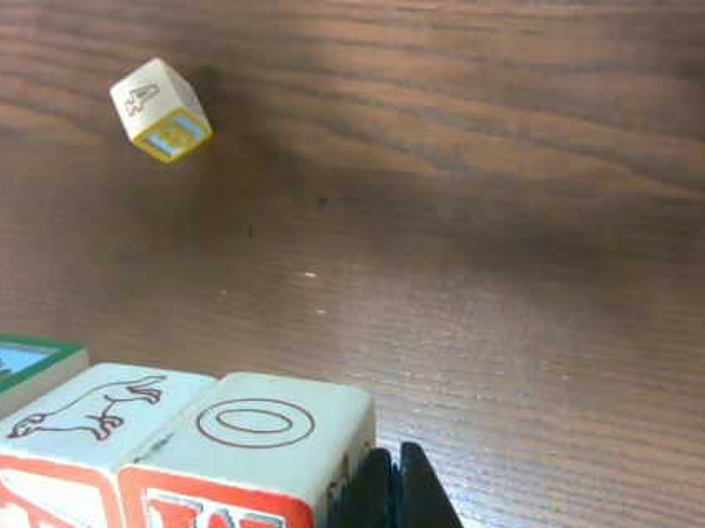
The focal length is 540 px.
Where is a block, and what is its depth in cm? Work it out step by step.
Pixel: (156, 99)
Endpoints: (128, 132), (192, 91)
Span in pixels = sqrt((192 - 128)^2 + (132 - 91)^2) = 76 px
True span ≈ 3.5 cm
Distance from the camera = focal length * true span / span in pixels = 540 * 3.5 / 76 = 24.9 cm
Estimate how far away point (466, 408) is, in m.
0.22
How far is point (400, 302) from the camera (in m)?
0.23
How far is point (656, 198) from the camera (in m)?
0.21
